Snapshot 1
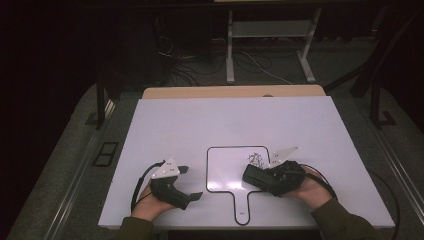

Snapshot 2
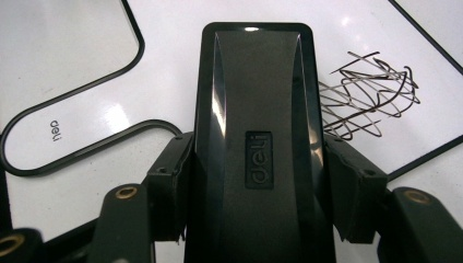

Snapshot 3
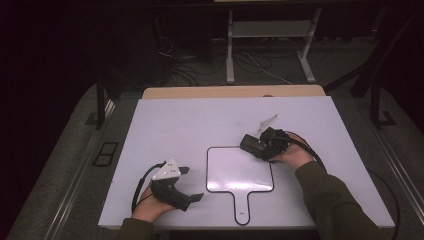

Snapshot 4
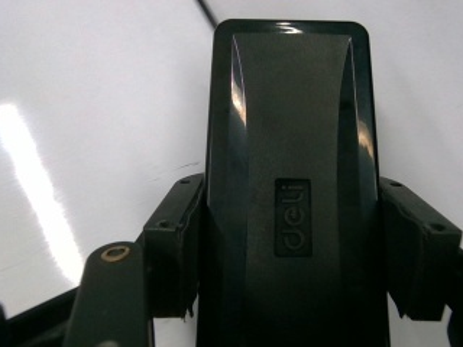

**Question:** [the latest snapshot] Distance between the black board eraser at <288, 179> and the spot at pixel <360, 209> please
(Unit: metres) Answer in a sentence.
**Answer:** Taking depth into account, the black board eraser at <288, 179> and the spot at pixel <360, 209> are 0.018 m apart.

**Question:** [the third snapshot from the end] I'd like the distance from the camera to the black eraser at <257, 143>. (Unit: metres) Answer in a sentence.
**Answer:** From the lens, the black eraser at <257, 143> is about 0.076 m away.

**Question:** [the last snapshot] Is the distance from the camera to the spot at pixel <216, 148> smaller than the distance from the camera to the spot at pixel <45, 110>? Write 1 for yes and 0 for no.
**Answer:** 1

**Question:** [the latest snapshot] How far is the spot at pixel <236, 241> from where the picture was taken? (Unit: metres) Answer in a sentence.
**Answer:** The estimated depth of the spot at pixel <236, 241> from the camera is 0.073 m.

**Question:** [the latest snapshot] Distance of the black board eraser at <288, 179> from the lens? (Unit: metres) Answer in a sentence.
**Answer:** The black board eraser at <288, 179> is at a depth of 0.075 m.

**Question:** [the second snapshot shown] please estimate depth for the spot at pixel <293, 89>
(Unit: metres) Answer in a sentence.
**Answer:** Seen from the camera, the spot at pixel <293, 89> lies at a depth of 0.082 m.

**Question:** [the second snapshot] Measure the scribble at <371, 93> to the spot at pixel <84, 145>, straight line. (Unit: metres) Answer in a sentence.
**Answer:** As the crow flies, the scribble at <371, 93> to the spot at pixel <84, 145> is 0.163 m.

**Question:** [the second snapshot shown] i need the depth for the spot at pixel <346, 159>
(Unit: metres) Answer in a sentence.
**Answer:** The spot at pixel <346, 159> appears at a camera distance of 0.069 m.

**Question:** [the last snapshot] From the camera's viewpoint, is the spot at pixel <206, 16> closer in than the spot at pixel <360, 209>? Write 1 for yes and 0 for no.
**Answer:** 0

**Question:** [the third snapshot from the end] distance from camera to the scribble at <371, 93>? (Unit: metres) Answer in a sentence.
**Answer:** The scribble at <371, 93> lies at roughly 0.134 m from the camera.

